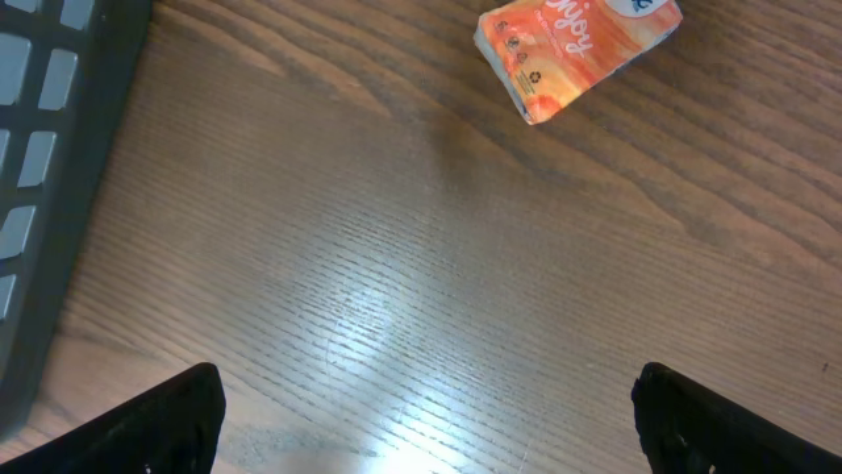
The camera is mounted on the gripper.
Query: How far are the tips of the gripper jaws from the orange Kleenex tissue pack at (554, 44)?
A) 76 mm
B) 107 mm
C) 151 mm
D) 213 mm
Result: C) 151 mm
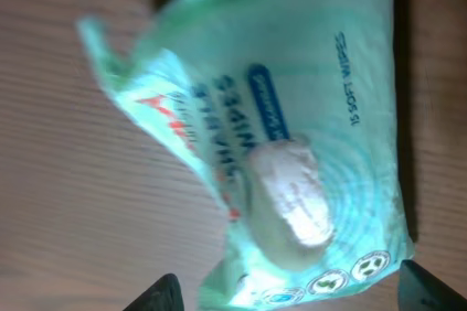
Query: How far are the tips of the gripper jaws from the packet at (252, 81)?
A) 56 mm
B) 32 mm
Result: A) 56 mm
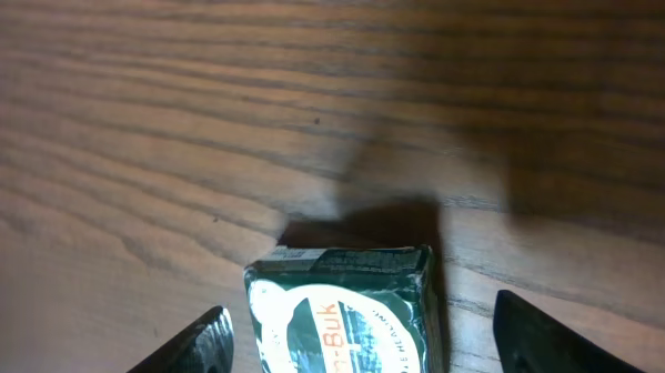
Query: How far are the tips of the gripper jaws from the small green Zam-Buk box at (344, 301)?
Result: 15 mm
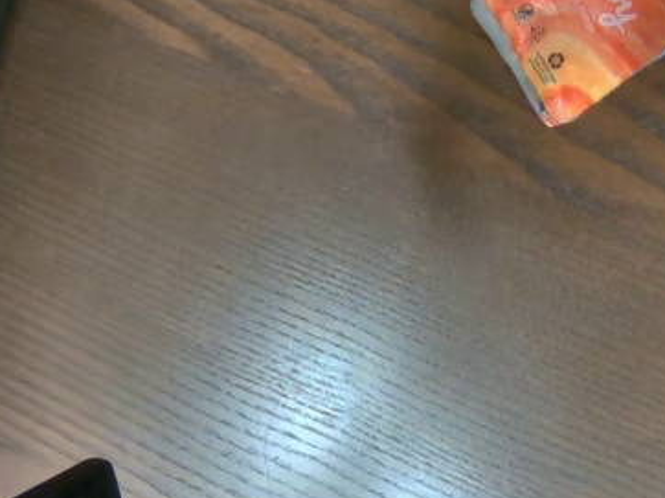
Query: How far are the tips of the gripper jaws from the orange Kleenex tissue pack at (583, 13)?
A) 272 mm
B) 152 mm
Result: B) 152 mm
